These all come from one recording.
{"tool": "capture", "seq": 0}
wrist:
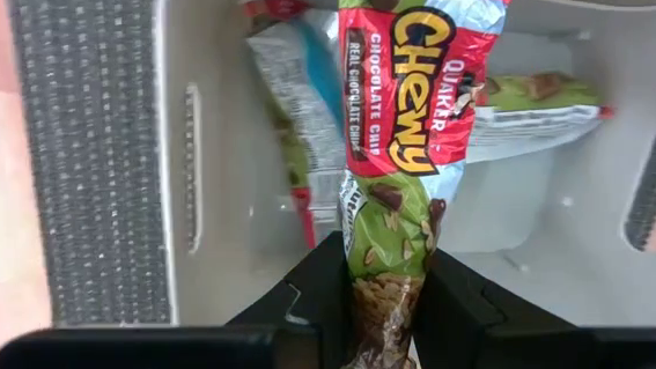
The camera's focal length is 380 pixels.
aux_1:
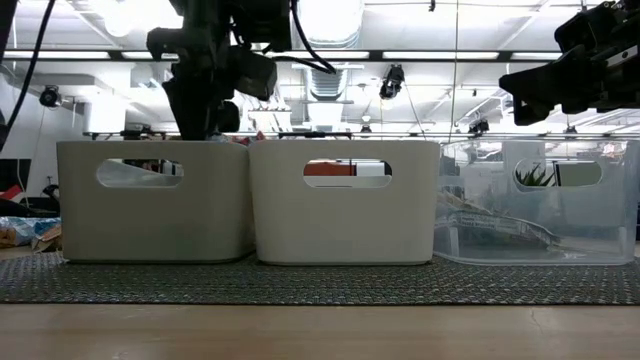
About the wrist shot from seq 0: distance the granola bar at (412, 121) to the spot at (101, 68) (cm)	15.7
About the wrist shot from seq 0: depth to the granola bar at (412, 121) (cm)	6.8
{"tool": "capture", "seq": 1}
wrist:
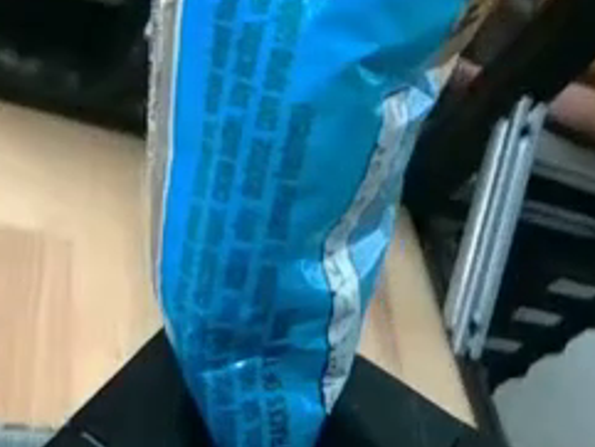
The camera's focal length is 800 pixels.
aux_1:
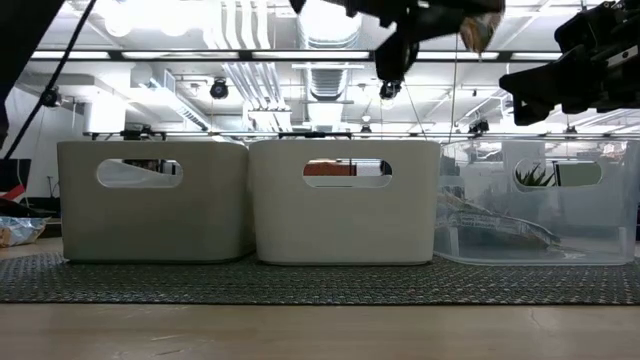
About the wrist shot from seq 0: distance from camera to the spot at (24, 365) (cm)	3.6
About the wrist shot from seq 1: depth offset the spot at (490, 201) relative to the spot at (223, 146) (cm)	42.1
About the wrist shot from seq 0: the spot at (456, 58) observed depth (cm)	6.5
